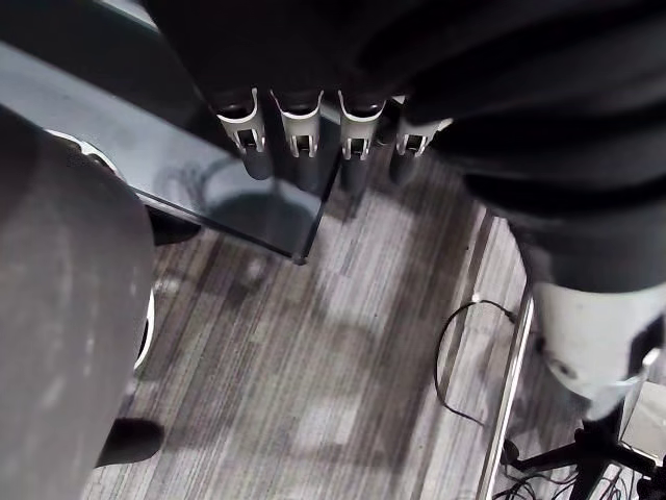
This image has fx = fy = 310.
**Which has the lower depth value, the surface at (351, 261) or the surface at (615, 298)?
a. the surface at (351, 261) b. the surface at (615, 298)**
b.

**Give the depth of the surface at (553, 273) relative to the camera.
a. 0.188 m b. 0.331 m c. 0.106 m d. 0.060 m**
c.

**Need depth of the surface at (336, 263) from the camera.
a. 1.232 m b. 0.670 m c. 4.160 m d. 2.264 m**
b.

